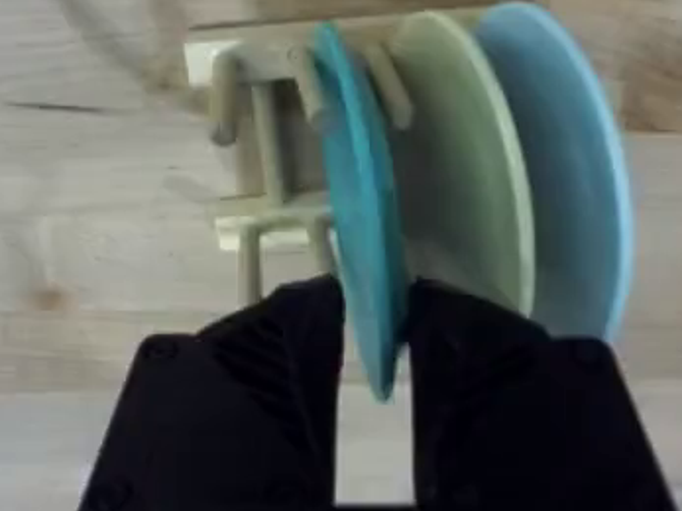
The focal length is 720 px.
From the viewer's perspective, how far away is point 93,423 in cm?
34.3

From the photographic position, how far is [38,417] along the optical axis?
1.104ft

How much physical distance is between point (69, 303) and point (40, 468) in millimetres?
102

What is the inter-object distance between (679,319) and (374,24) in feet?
0.70

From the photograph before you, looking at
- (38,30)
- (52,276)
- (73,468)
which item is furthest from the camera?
(73,468)

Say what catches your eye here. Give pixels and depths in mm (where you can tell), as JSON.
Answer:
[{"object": "turquoise-blue plate", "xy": [360, 197]}, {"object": "light blue plate", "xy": [574, 158], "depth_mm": 203}, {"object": "dish rack", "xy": [248, 136], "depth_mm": 272}, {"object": "cream-green plate", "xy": [464, 150]}]

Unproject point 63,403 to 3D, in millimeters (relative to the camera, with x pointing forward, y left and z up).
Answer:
(334, 126, -68)

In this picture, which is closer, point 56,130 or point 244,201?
point 56,130

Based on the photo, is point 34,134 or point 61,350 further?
point 61,350

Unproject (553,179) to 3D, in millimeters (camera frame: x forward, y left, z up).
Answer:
(209, -63, 22)

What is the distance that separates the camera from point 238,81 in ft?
0.85

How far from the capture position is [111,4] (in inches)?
9.54

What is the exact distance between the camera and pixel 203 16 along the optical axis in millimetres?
247

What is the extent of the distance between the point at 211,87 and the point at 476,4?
99 mm

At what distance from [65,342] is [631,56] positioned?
10.26 inches

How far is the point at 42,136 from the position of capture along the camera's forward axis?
265 millimetres

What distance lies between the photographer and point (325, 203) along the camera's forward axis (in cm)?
28.4

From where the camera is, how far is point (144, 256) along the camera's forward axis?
0.30m
